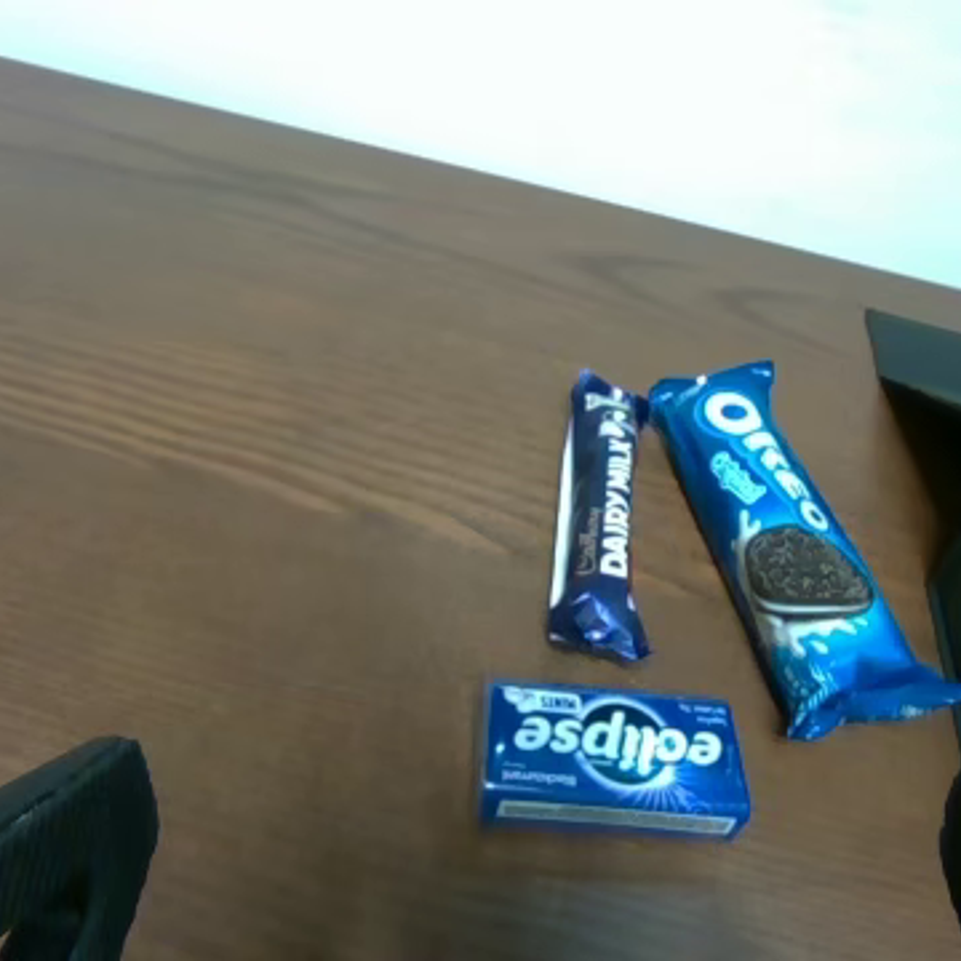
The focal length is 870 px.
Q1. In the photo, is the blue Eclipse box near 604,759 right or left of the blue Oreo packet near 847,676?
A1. left

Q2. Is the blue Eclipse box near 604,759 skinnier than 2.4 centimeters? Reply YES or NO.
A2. NO

